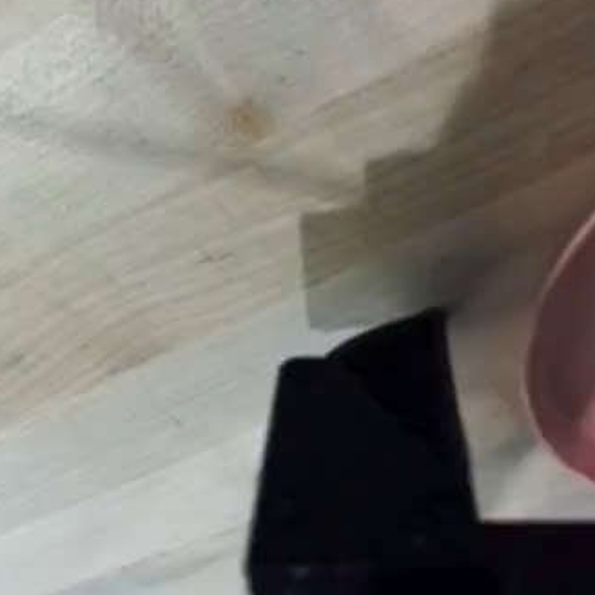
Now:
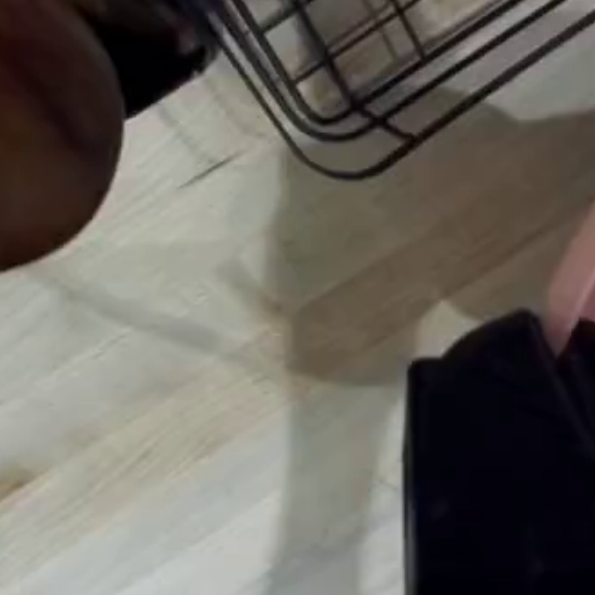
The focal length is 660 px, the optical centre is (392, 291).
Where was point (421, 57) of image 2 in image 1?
out of view
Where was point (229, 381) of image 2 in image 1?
[154, 254]
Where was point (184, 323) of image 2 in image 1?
[33, 129]
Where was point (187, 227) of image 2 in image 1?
out of view
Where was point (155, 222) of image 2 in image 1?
out of view
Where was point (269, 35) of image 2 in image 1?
out of view
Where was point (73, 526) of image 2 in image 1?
out of view
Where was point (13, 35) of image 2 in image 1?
moved
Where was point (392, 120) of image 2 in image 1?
out of view
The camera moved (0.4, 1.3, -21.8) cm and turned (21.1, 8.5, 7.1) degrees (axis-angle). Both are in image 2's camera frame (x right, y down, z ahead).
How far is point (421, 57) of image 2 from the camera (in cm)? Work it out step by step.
Match in image 1: out of view, so can't triangulate
Depth by eye ~ 35.2 cm
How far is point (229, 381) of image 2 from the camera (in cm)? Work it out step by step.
Match in image 1: (154, 254)
Lens distortion: small
With the camera's turn undone = (154, 254) rotated by (-21.1, -8.5, -7.1) degrees = (30, 552)
Shift in x = 30 - 229 = -199 px
Pixels from centre = 30 - 392 = -362 px
Depth = (focal length * move right - pixels from centre * move ahead) / shift = (660 * 0.4 - (-362) * (-21.8)) / (-199) = (264 - 7891.6) / (-199) = -7627.6 / (-199) = 38.3 cm
